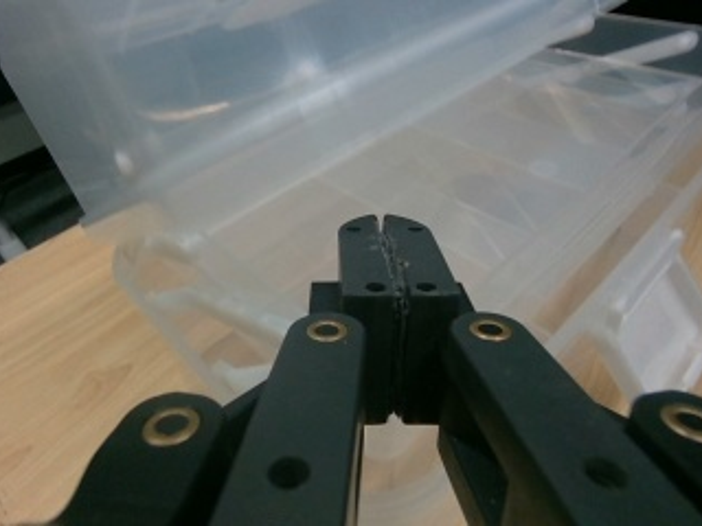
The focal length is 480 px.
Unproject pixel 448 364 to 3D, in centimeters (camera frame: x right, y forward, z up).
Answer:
(1.6, 7.7, -1.6)

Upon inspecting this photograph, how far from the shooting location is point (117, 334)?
0.323 metres

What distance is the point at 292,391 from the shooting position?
0.063 meters

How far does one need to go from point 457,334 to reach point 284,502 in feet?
0.126

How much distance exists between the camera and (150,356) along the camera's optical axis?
0.307 m

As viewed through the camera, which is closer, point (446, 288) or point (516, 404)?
point (516, 404)

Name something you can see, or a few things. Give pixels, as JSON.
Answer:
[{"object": "box", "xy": [463, 189]}]

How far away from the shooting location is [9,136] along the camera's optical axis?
4.539ft

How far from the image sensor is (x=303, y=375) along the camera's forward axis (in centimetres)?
6.6

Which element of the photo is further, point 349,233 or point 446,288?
point 349,233

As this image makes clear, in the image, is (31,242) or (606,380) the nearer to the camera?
(606,380)

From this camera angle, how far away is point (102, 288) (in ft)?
1.178

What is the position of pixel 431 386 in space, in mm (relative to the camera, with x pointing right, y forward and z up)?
(15, 88, -23)

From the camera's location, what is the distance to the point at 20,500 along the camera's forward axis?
242mm

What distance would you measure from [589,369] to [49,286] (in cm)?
38.5

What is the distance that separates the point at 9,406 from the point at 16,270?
5.56 inches

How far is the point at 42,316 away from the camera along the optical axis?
34.0 centimetres
